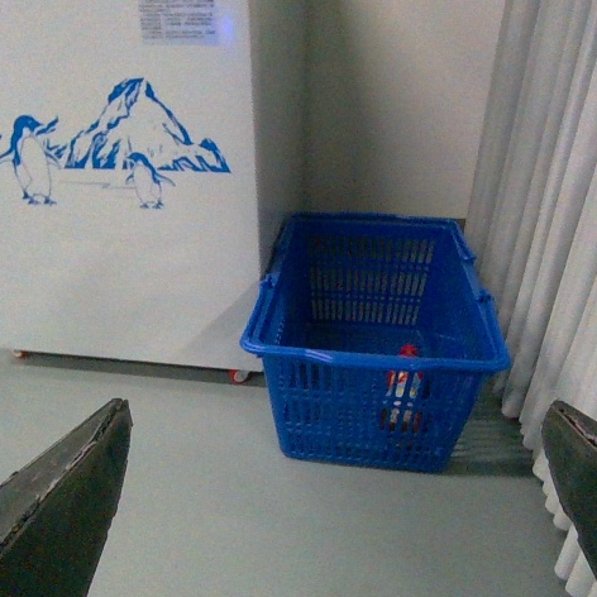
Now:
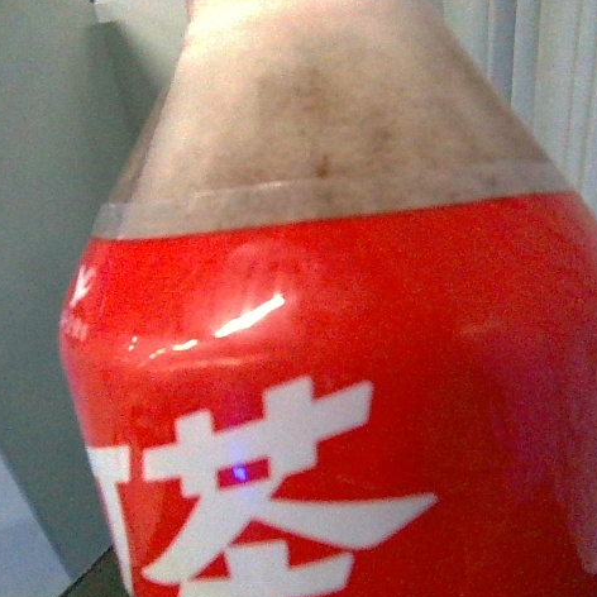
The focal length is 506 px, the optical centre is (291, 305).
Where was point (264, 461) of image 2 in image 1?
out of view
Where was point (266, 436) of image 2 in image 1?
out of view
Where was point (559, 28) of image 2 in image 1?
out of view
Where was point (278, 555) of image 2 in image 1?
out of view
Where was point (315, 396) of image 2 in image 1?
out of view
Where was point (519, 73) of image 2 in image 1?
out of view
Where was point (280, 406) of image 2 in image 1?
out of view
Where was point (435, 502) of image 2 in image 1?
out of view
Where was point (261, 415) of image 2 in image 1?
out of view
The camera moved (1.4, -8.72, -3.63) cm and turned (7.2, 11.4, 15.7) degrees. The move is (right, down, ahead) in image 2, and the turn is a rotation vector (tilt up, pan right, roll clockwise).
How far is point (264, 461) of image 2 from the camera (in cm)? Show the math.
Match in image 1: out of view, so can't triangulate
Depth ≈ 5.7 cm
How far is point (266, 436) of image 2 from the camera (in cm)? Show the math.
Match in image 1: out of view, so can't triangulate
Depth ≈ 5.6 cm
